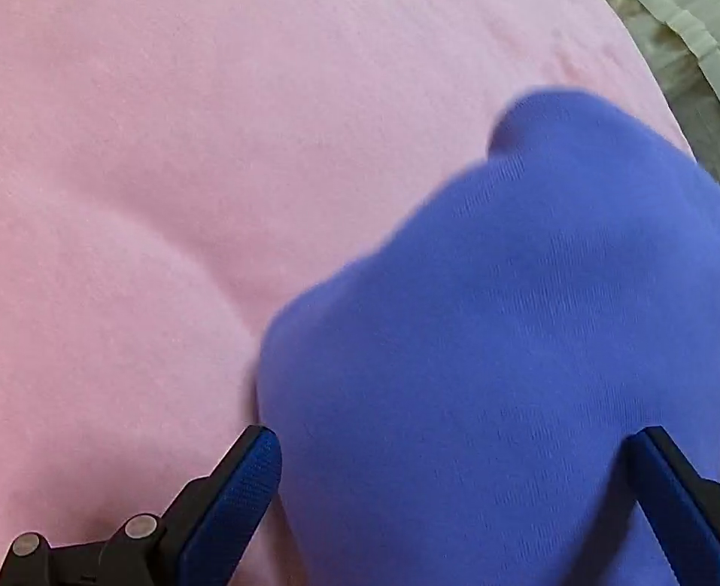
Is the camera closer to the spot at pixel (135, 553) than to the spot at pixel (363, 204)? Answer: yep
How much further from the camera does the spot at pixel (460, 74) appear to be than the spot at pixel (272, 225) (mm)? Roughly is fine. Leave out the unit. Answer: 94
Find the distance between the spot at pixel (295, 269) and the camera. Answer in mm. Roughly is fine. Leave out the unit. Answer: 187
